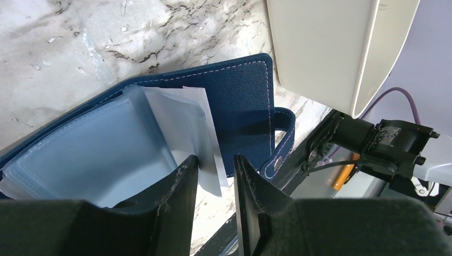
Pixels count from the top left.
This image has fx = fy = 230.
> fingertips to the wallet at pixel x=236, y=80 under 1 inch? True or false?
False
